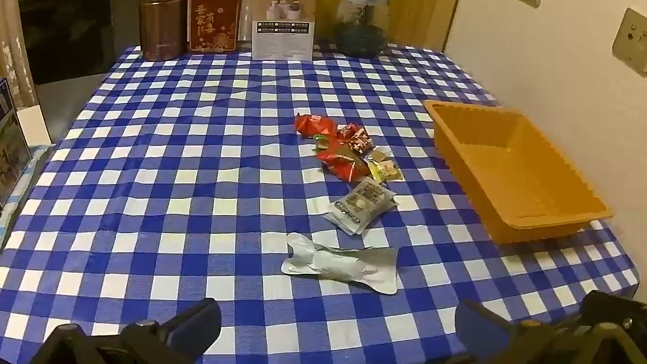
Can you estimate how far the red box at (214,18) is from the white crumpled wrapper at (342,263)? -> The direct distance between the white crumpled wrapper at (342,263) and the red box at (214,18) works out to 63.7 cm.
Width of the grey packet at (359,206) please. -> In reality, the grey packet at (359,206) is 4.4 cm wide.
